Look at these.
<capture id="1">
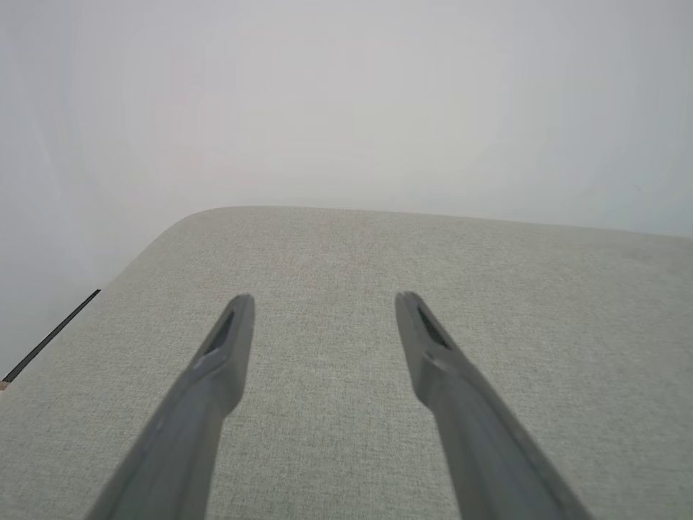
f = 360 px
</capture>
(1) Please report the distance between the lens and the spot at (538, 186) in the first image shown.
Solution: roughly 640 millimetres
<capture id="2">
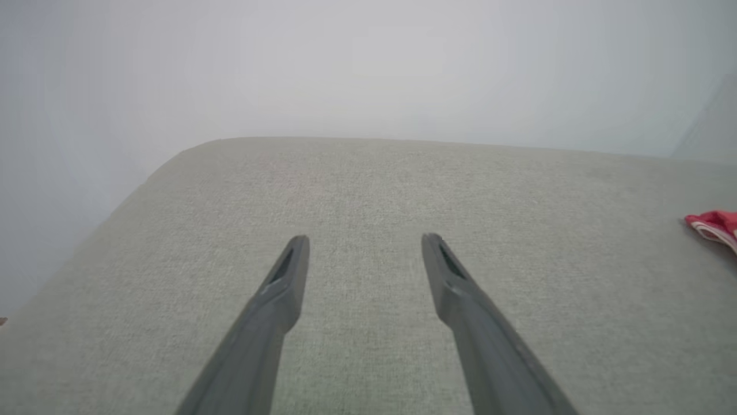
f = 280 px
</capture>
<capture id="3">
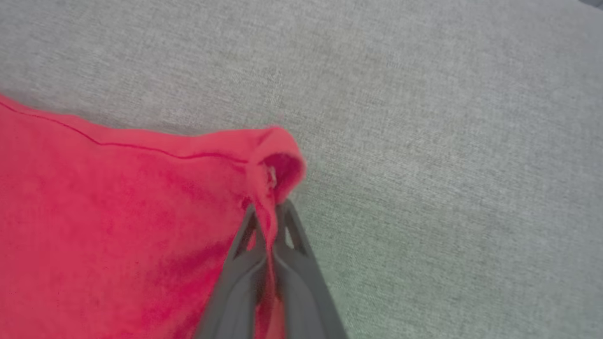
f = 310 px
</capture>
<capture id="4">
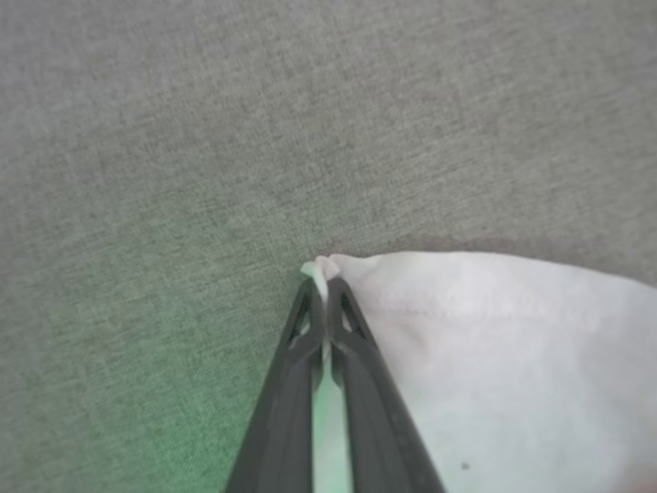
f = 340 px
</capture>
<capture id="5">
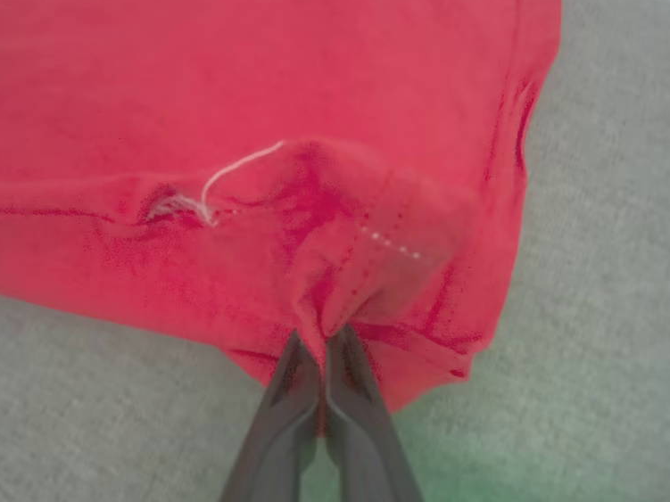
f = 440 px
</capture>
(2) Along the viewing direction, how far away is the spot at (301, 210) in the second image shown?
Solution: roughly 277 millimetres
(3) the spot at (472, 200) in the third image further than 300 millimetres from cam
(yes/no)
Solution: no
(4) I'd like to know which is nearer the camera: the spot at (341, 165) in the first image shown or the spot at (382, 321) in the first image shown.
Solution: the spot at (382, 321) in the first image shown
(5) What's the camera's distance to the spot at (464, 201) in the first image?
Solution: roughly 657 millimetres
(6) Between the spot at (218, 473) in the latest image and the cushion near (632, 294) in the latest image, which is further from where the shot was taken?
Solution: the cushion near (632, 294) in the latest image
